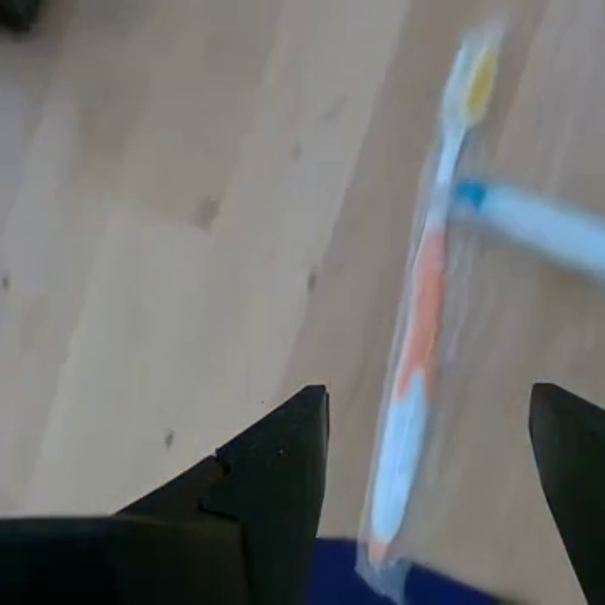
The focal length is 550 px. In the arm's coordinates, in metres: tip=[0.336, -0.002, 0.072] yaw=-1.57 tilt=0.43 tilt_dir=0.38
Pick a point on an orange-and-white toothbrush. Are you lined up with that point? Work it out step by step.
Orange-and-white toothbrush: pixel (412, 352)
Where the gripper would land: (445, 374)
Gap right in the image ≈ -0.012 m
Gap up in the image ≈ 0.007 m
Image right, in the arm's axes = (cos(yaw), sin(yaw)) = (cos(-1.57), sin(-1.57)) = (0.001, -1.000)
Image up, in the arm's axes = (-sin(yaw), cos(yaw)) = (1.000, 0.001)
Move = gap right × image right + gap up × image up = -0.012 × (0.001, -1.000) + 0.007 × (1.000, 0.001) = (0.007, 0.012) m
Target = tip + move = (0.336, -0.002) + (0.007, 0.012) = (0.343, 0.010) m
Distance to move = √(0.007² + 0.012²) = 0.014 m
Lined up (within 0.02 m)? 0.014 < 0.02, so yes
